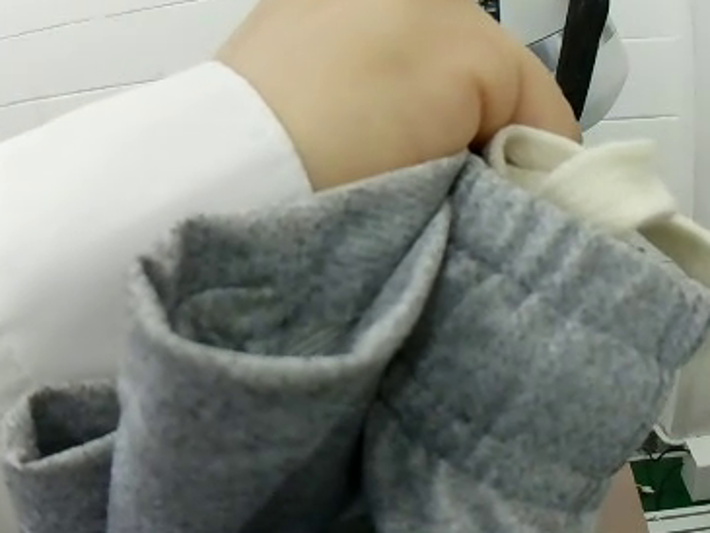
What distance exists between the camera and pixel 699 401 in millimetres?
1789

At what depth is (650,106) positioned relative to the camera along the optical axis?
1606 mm

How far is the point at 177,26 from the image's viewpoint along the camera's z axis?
5.561 ft

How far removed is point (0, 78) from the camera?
1.77 m

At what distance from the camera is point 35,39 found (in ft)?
5.67

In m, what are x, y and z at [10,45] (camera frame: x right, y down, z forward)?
(-0.961, -0.613, 1.736)

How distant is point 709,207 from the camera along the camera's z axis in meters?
1.62

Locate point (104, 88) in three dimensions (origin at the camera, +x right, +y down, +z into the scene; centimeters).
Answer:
(-67.1, -47.4, 176.0)

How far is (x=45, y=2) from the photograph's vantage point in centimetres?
169.4

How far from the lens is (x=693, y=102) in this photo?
154.8cm

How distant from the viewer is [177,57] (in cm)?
172.0
